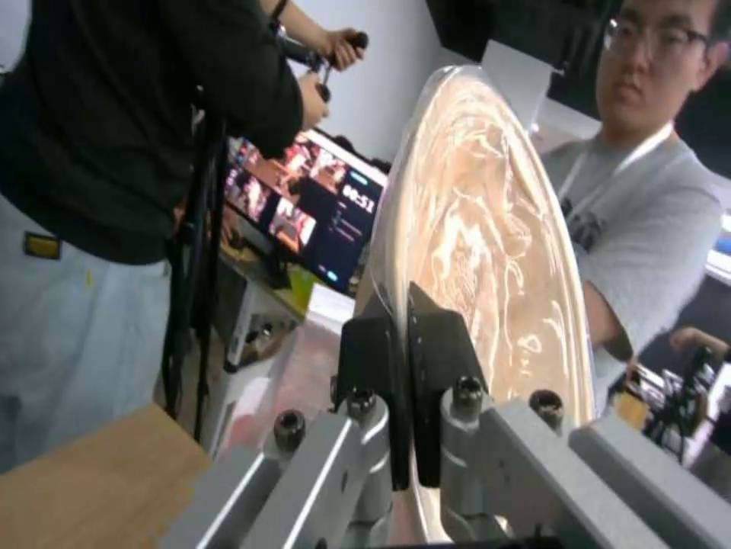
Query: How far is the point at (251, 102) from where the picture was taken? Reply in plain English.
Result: The point at (251, 102) lies at roughly 61.6 cm from the camera.
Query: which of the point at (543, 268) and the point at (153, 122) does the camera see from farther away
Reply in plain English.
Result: Checking the point at (543, 268) against the point at (153, 122), the farther from the camera turns out to be the point at (153, 122).
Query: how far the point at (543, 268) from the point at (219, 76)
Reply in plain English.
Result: The point at (543, 268) and the point at (219, 76) sit about 54.4 cm from each other.
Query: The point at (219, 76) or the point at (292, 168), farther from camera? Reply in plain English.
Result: Comparing how far the point at (219, 76) and the point at (292, 168) are from the camera, the farther is the point at (292, 168).
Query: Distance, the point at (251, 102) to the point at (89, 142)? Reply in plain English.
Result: The point at (251, 102) and the point at (89, 142) are 24.4 cm apart.
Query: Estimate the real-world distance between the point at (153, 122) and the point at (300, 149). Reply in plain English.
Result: The real-world distance between the point at (153, 122) and the point at (300, 149) is approximately 75.5 cm.
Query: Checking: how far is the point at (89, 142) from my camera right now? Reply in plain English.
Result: From the lens, the point at (89, 142) is about 55.7 cm away.
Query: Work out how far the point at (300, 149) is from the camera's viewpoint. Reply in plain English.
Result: Along the camera's viewing axis, the point at (300, 149) is 132.5 cm out.
